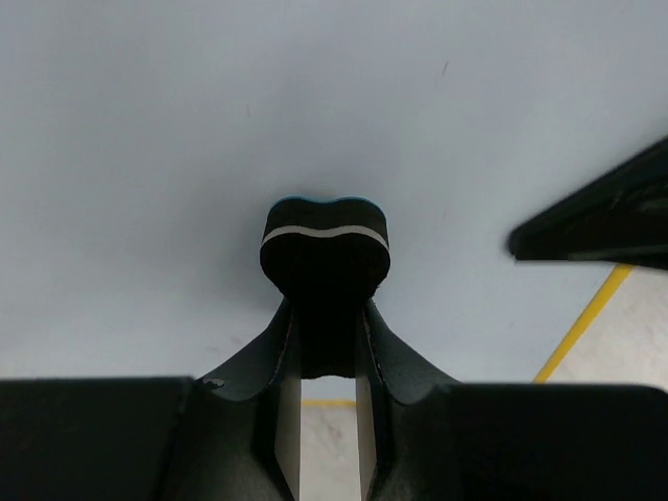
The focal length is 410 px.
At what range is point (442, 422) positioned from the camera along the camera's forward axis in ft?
0.108

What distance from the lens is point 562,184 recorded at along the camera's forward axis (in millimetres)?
121

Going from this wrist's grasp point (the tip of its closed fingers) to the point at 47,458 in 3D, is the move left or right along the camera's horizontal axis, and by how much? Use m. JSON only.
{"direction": "left", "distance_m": 0.020}

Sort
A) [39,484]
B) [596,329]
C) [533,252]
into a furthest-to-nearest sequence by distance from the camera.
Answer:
[596,329]
[533,252]
[39,484]

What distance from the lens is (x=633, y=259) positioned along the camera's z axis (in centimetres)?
12.5

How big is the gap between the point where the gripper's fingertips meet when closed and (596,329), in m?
0.212

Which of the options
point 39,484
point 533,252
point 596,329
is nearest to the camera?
point 39,484

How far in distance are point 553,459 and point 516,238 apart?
117 millimetres

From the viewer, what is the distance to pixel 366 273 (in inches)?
5.14

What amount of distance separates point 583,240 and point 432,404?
112mm

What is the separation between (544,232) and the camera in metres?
0.128

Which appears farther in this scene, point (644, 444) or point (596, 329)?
point (596, 329)

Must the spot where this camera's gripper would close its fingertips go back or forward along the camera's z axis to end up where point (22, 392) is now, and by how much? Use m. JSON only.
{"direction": "back", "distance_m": 0.115}

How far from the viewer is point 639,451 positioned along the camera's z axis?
31 mm

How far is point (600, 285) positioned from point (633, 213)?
43 mm

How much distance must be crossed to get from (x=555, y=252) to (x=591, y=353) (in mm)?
184

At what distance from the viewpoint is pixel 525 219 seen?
133mm

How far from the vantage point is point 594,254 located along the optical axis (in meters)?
0.125

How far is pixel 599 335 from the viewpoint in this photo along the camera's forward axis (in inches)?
10.55

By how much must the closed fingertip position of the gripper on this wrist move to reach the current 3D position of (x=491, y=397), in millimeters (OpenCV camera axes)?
(14, -6, -116)

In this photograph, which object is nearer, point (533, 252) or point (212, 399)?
point (212, 399)

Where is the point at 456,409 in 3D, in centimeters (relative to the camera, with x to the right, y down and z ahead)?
(1.0, 1.2, 3.3)

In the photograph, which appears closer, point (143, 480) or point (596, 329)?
point (143, 480)

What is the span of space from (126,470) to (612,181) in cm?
13.5

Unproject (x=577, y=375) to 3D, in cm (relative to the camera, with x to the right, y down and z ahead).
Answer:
(16.4, 8.0, 27.5)

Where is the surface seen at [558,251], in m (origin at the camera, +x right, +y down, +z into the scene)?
(0.071, -0.002, 0.130)

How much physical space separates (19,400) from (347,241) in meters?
0.102
